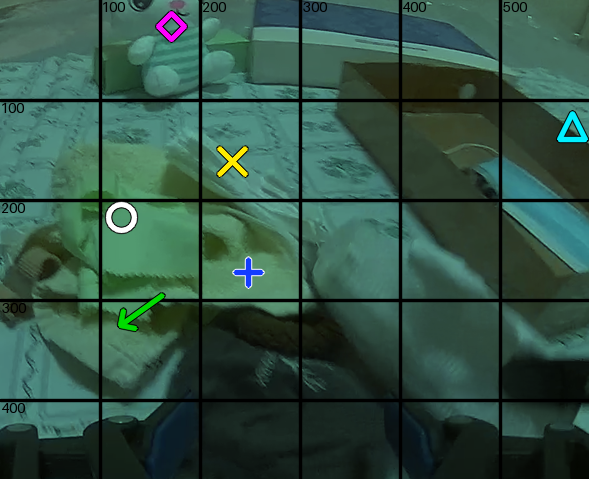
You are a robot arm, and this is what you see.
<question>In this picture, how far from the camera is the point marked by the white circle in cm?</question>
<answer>24.1</answer>
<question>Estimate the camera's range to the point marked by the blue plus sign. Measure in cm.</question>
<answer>25.7</answer>
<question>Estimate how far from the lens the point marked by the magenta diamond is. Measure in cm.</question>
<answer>46.5</answer>
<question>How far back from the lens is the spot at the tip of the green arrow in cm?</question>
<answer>22.3</answer>
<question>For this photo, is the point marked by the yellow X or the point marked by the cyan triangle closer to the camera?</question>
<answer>point marked by the yellow X</answer>
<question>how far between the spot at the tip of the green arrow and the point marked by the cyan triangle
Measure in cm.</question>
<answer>67.7</answer>
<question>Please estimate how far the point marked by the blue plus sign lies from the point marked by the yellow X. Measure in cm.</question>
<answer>7.4</answer>
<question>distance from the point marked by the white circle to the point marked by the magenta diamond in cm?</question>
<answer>31.9</answer>
